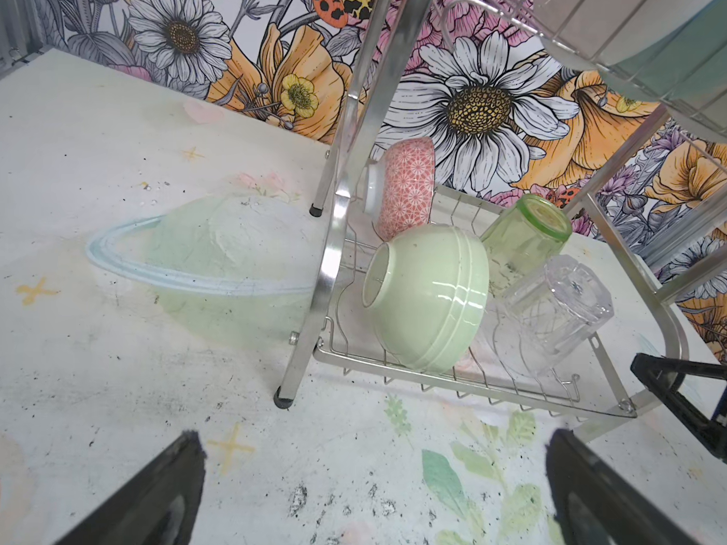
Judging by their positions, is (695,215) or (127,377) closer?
(127,377)

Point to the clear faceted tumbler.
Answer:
[549, 310]

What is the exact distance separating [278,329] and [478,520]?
0.226m

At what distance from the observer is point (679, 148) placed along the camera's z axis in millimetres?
612

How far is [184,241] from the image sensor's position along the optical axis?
0.350m

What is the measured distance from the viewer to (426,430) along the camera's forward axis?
1.061 ft

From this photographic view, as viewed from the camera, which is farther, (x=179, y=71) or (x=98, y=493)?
(x=179, y=71)

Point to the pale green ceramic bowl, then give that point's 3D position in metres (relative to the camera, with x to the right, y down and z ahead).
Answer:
(425, 304), at (0.042, 0.020, 0.235)

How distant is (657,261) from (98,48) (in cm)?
112.2

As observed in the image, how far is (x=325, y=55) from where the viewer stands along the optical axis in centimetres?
49.7

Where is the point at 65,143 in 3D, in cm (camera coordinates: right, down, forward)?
(-30.9, -12.6, 37.0)

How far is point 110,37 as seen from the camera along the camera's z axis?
479mm

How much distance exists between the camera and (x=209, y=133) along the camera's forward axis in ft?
1.529

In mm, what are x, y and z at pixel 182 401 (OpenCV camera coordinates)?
(-132, 88, 267)

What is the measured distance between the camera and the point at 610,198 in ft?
2.268

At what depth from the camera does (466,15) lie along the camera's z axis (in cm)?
46.2

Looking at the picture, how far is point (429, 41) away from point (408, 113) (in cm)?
10.2

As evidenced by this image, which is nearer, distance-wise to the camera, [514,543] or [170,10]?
[514,543]

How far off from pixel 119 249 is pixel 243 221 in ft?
0.380
